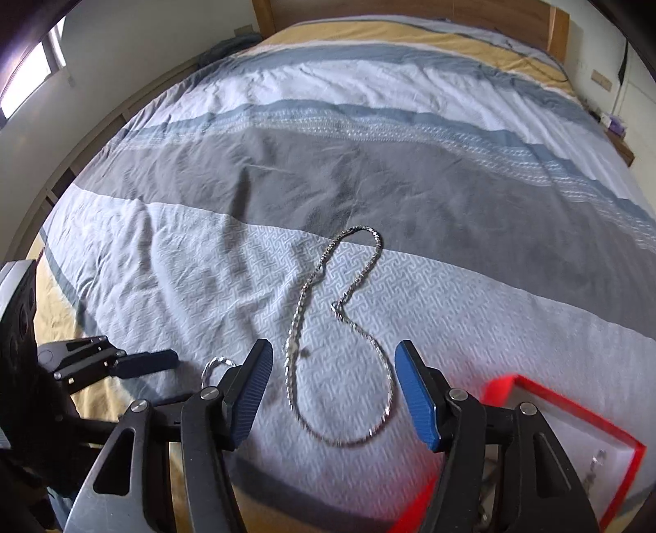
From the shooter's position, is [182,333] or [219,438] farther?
[182,333]

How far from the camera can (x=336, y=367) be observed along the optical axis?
0.15 meters

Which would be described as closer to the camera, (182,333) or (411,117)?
(182,333)

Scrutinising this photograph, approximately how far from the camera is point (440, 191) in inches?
8.15

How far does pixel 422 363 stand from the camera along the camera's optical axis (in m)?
0.10

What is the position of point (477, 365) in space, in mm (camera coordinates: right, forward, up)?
(91, 136, -55)

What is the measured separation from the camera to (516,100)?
1.096 ft

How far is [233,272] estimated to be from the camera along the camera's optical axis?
0.20 m

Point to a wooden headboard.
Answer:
(410, 12)

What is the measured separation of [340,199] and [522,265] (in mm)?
166

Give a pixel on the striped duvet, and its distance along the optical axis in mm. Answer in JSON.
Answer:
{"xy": [369, 163], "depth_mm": 238}

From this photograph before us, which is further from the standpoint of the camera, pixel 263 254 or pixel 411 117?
pixel 411 117

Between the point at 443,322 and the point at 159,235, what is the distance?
295mm

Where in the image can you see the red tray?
(576,411)

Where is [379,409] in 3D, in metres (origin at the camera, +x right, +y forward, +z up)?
(0.027, 0.136, -0.078)

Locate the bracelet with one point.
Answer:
[215, 364]

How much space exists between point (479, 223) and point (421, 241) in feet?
0.19

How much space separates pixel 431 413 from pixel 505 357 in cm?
10.5

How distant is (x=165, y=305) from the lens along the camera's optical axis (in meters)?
0.19

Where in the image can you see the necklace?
(336, 328)

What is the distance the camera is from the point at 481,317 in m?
0.15

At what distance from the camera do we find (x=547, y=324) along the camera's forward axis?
0.441 ft
